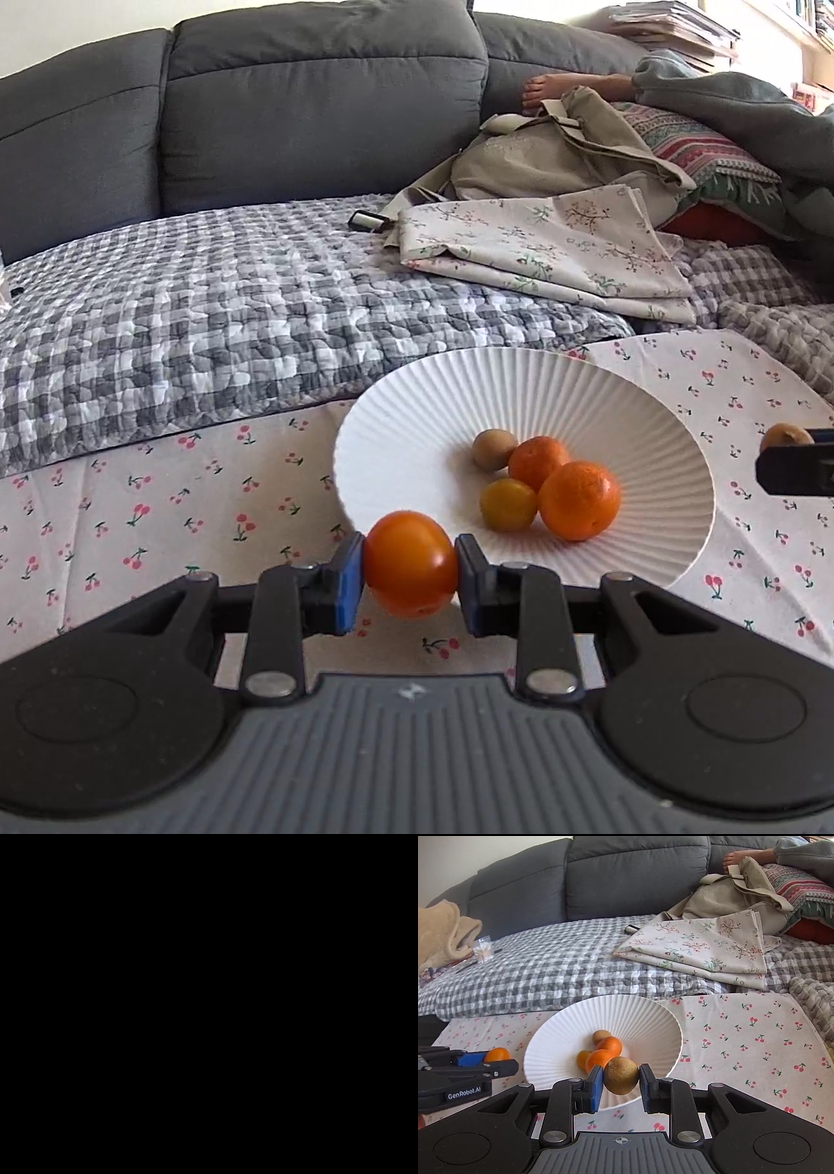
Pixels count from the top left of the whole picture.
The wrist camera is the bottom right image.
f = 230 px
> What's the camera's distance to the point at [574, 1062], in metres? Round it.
0.31 metres
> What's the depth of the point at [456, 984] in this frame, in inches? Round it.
21 inches
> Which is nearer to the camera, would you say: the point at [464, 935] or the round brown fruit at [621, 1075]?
The round brown fruit at [621, 1075]
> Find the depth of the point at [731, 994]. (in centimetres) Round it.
36 centimetres
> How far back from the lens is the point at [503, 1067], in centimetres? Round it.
20 centimetres
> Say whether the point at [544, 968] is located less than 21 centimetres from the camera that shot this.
No
